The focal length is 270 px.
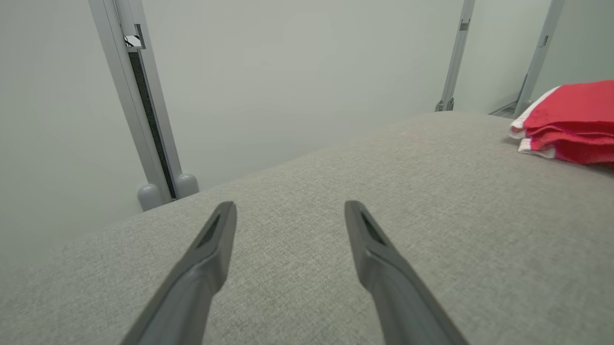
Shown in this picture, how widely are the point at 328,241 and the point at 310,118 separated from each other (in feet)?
1.825

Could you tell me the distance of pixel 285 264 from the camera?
0.159 meters

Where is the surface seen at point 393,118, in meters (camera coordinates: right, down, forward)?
(0.289, -0.178, 0.934)

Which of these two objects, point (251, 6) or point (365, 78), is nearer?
point (251, 6)

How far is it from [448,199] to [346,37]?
0.575m

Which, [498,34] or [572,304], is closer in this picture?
[572,304]

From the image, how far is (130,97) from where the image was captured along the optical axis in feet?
1.456

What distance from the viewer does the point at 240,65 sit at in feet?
1.763

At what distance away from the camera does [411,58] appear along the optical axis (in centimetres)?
86.8

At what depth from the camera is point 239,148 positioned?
0.605 meters

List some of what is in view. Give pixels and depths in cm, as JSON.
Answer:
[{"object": "grey upright post", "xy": [152, 116], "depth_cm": 48.7}, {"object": "garment", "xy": [592, 122], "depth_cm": 27.1}]

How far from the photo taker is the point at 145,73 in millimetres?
444

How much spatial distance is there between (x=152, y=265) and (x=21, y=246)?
1.455 ft

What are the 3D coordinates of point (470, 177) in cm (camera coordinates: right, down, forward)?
(14.9, 0.5, 25.4)

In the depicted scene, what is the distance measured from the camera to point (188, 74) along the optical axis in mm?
484

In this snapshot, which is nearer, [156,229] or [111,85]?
[156,229]

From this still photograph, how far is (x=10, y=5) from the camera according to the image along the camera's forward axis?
1.038 ft

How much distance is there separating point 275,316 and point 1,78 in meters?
0.480
